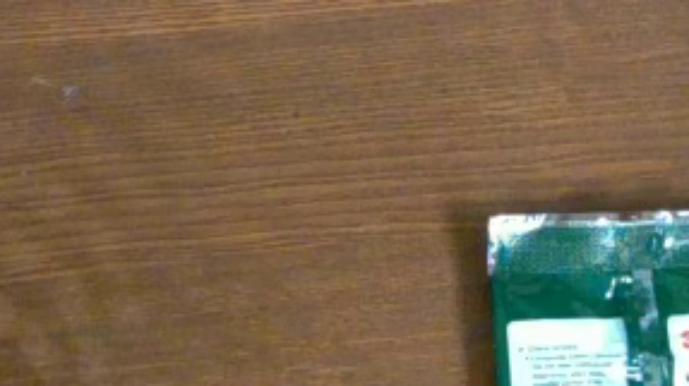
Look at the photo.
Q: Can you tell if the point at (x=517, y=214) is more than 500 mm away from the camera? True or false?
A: False.
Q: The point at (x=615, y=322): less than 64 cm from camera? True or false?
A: True.
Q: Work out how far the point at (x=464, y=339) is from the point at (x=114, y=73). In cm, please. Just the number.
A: 20.0
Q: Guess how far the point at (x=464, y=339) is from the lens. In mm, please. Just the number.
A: 338
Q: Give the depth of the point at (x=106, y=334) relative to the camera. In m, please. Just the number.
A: 0.345
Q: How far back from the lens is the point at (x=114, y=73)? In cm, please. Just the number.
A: 36.9
